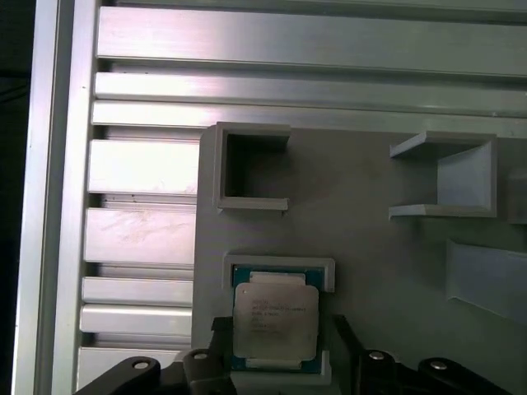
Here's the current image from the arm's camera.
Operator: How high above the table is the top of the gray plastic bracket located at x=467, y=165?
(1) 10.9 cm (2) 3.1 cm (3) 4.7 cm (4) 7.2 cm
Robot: 3
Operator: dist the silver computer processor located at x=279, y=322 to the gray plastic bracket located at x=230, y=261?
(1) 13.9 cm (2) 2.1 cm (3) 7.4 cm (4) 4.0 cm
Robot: 4
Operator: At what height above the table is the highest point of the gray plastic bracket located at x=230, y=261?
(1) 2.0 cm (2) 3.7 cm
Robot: 1
